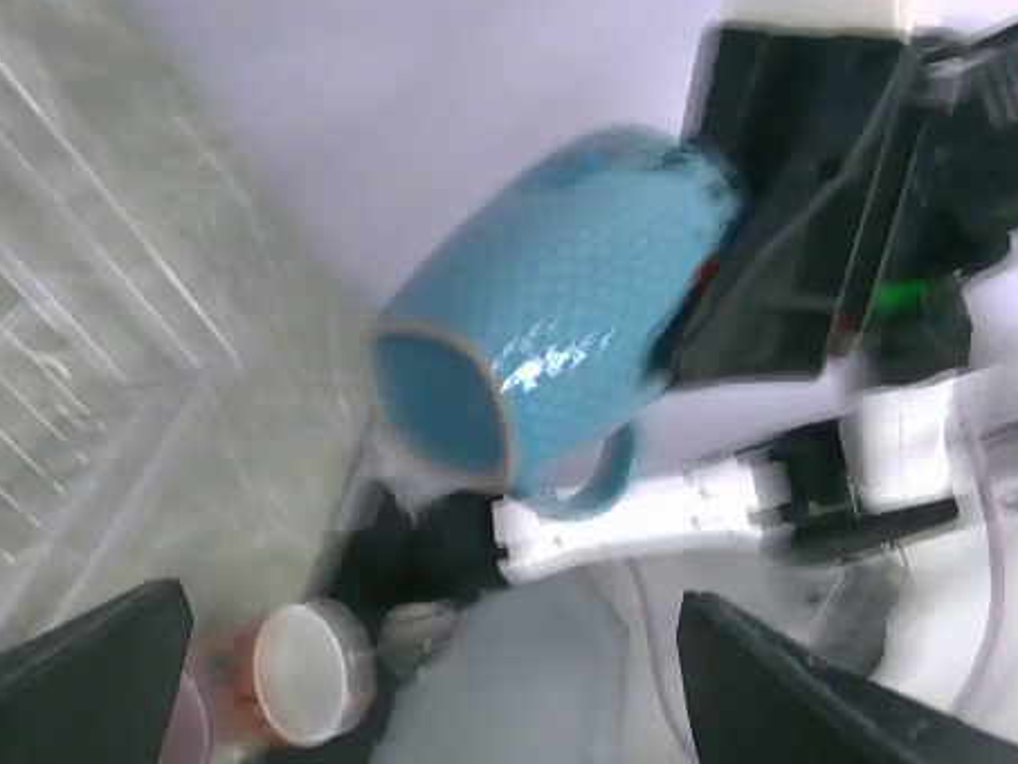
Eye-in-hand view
The light-blue mug: how wide?
[a] 6.4 centimetres
[b] 10.9 centimetres
=> [a] 6.4 centimetres
